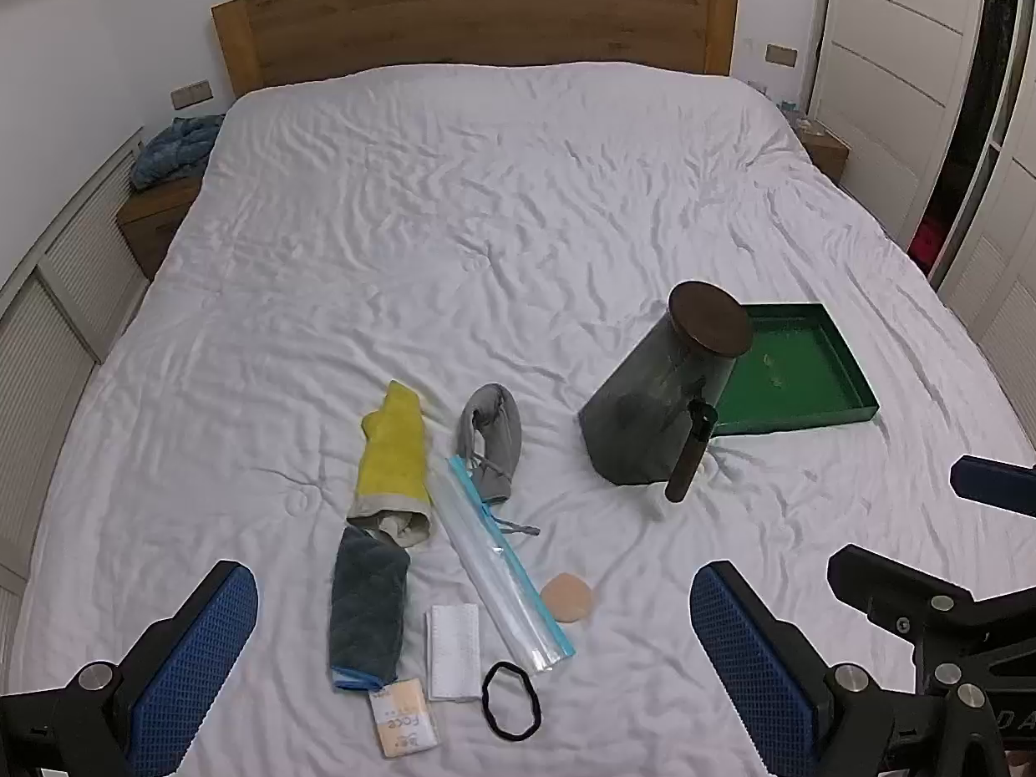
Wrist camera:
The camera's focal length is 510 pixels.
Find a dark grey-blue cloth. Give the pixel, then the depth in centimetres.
(368, 613), 44.7 cm
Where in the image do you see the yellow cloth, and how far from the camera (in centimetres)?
(393, 452), 55.9 cm
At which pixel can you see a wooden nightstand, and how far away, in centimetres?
(157, 208), 135.2 cm
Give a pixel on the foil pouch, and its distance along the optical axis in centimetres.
not in this picture
